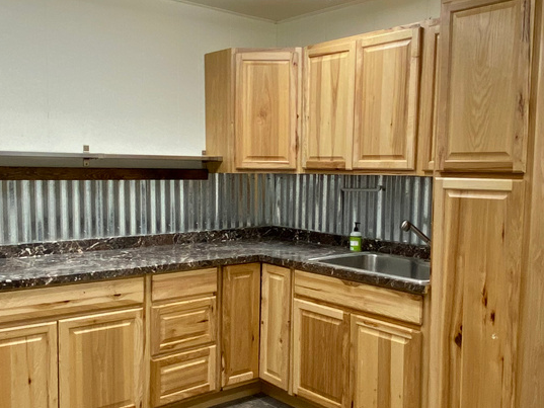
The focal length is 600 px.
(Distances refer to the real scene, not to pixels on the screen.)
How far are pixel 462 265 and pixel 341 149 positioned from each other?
3.85ft

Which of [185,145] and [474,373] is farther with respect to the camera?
[185,145]

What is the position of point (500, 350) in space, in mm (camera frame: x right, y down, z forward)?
(972, 623, 2459)

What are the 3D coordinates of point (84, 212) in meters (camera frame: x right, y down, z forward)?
(-1.14, 0.05, 3.68)

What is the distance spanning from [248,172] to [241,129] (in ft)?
0.98

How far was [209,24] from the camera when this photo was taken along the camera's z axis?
4.28m

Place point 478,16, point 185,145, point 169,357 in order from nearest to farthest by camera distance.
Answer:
point 478,16 < point 169,357 < point 185,145

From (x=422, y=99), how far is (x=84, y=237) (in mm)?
2154

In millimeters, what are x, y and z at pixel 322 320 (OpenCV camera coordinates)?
(292, 666, 3366)

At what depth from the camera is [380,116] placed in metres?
3.28

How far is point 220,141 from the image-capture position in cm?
413

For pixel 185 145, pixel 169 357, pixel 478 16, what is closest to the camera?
pixel 478 16

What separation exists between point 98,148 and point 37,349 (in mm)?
1377

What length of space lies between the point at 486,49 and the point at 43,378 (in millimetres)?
2590

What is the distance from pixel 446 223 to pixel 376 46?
116 cm

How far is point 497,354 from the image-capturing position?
8.11 feet

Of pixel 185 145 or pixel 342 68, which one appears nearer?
pixel 342 68

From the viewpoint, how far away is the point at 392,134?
3212 mm

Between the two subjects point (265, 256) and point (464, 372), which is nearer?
point (464, 372)

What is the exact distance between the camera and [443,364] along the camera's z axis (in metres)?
2.70

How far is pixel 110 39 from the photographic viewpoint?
383 centimetres

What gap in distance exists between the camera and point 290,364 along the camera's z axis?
3.59 m

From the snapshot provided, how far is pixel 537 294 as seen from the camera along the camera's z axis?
2416 millimetres
